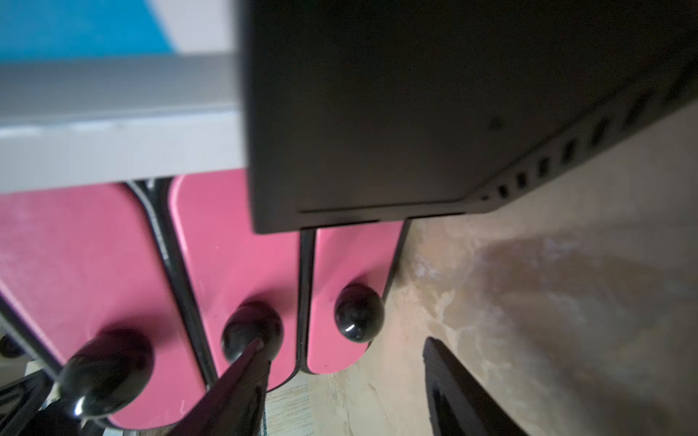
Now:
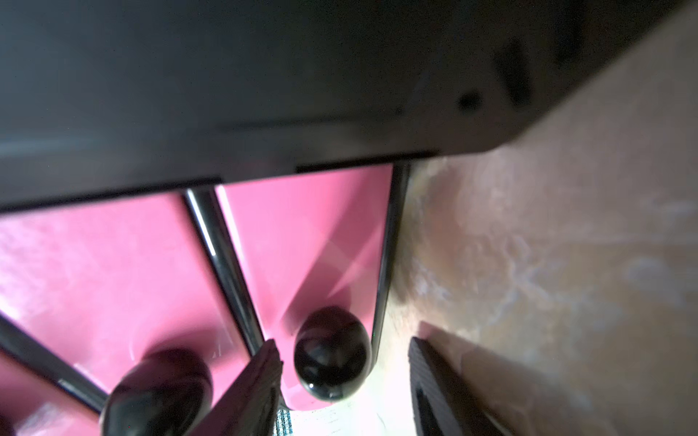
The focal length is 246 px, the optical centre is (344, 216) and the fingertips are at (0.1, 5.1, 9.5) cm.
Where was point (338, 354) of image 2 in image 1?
[365, 312]
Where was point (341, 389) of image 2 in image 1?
[365, 333]
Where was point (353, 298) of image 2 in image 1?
[369, 280]
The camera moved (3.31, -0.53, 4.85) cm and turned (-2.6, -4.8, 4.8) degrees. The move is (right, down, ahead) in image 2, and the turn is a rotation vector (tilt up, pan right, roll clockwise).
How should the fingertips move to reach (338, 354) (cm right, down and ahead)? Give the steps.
In image 1: (365, 312)
Lens distortion: small
Without the rotation = (365, 312) rotated by (2.6, 4.8, -4.8) degrees = (393, 297)
Parallax in y = 297 − 354 = -57 px
Pixels from centre = 297 − 216 = 81 px
Depth = (focal length × move down − pixels from centre × move ahead) ÷ parallax = (246 × (-0.53) − 81 × 4.85) ÷ (-57) = (-130.38 − 392.85) ÷ (-57) = -523.23 ÷ (-57) = 9.2 cm
Right of the camera ≈ -0.2 cm
Down from the camera ≈ 4.8 cm
From the fingertips = (right, down, depth) − fingertips = (-0.2, 4.8, 9.2) − (0.1, 5.1, 9.5) = (-0.3, -0.3, -0.3) cm
Between the fingers? yes
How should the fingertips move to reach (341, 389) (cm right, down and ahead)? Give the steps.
In image 1: (365, 333)
Lens distortion: small
Without the rotation = (365, 333) rotated by (2.6, 4.8, -4.8) degrees = (395, 318)
Parallax in y = 318 − 389 = -71 px
Pixels from centre = 318 − 216 = 102 px
Depth = (focal length × move down − pixels from centre × move ahead) ÷ parallax = (246 × (-0.53) − 102 × 4.85) ÷ (-71) = (-130.38 − 494.7) ÷ (-71) = -625.08 ÷ (-71) = 8.8 cm
Right of the camera ≈ -0.1 cm
Down from the camera ≈ 5.8 cm
From the fingertips = (right, down, depth) − fingertips = (-0.1, 5.8, 8.8) − (0.1, 5.1, 9.5) = (-0.2, 0.7, -0.7) cm
Between the fingers? yes
